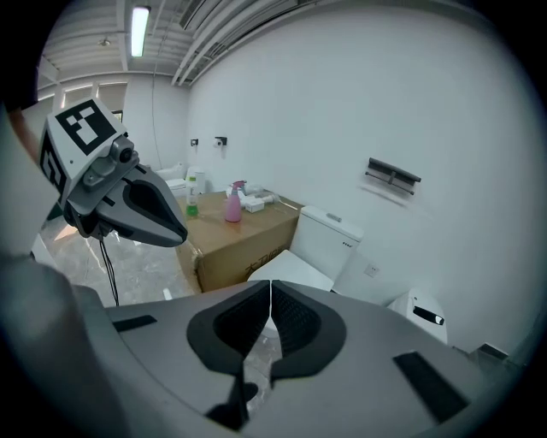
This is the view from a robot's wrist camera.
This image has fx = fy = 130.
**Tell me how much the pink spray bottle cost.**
I can't tell the price of the pink spray bottle from the photo.

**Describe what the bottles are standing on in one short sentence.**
The bottles are standing on a large brown cardboard box.

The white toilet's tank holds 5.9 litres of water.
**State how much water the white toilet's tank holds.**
5.9 litres

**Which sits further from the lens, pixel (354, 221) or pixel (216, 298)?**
Pixel (354, 221)

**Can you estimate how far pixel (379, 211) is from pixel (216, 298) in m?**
About 0.906 metres

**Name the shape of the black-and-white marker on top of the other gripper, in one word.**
Square

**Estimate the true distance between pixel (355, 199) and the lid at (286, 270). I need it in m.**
About 0.609 metres

